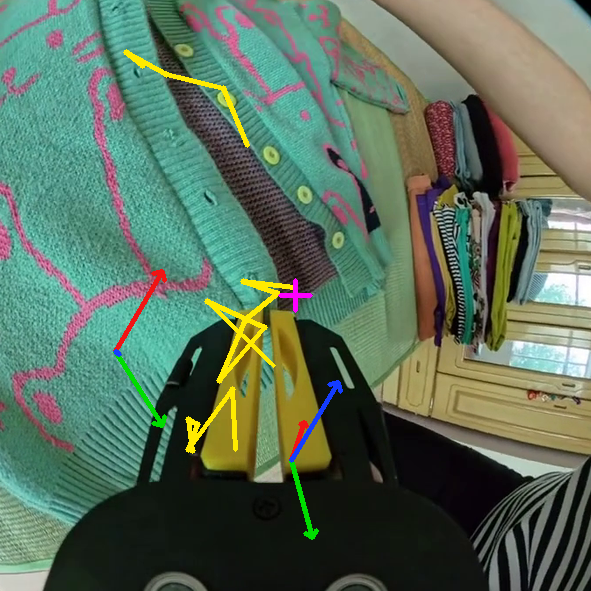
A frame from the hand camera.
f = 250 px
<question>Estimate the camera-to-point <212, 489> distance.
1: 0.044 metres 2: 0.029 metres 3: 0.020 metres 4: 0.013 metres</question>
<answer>1</answer>
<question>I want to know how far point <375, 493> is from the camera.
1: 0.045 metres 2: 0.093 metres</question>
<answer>1</answer>
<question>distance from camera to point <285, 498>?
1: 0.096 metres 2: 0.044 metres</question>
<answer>2</answer>
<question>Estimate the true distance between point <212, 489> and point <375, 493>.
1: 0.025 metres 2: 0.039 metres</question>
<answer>2</answer>
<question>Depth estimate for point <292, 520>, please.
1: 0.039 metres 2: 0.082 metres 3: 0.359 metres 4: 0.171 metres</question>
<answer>1</answer>
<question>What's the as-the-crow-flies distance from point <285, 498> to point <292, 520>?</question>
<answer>0.006 metres</answer>
